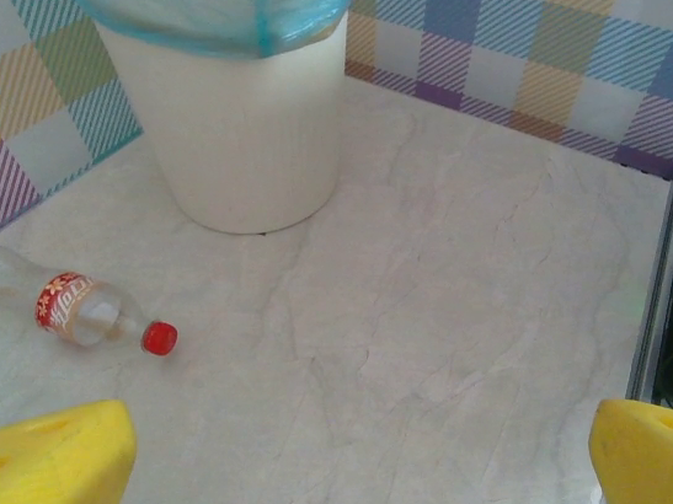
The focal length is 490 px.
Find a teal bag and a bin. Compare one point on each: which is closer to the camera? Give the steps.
Teal bag: pixel (279, 9), depth ≈ 37.5 cm
Bin: pixel (236, 119), depth ≈ 45.1 cm
Depths: 37.5 < 45.1
Closer: teal bag
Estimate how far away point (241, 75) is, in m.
0.415
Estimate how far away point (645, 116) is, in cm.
70.0
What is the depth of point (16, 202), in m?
0.616
